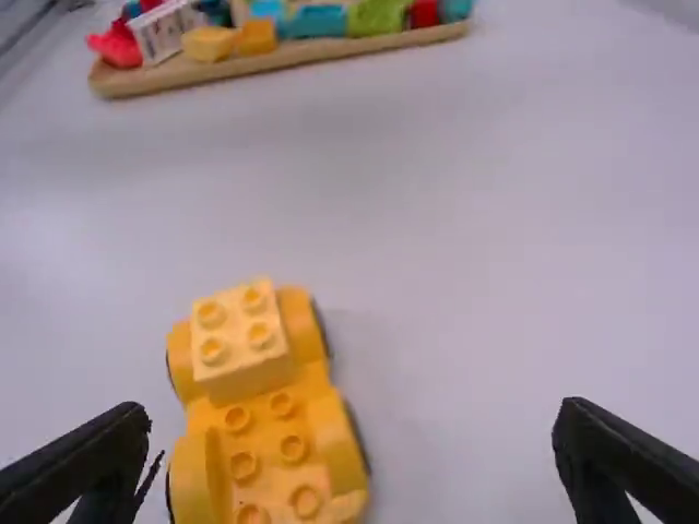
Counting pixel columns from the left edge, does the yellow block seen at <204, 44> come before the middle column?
Yes

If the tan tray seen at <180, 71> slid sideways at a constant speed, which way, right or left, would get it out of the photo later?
Right

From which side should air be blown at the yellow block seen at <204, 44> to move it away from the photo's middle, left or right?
Right

